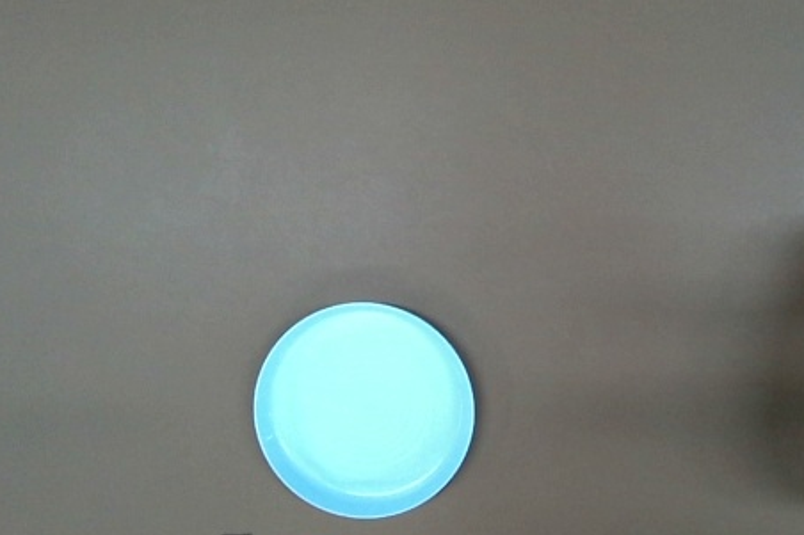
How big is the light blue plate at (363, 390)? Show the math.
Actual size ≈ 18.6 cm
Edges: (255, 410), (474, 410)
Apparent size = 474 − 255 = 219 px
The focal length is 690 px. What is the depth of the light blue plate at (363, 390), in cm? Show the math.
Depth = focal length × actual size / apparent size = 690 × 18.6 / 219 = 58.6 cm
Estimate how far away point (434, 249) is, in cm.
58.6
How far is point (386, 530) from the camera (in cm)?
60.9
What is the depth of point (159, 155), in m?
0.577
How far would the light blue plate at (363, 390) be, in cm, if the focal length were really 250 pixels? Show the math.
Depth = focal length × actual size / apparent size = 250 × 18.6 / 219 = 21.2 cm
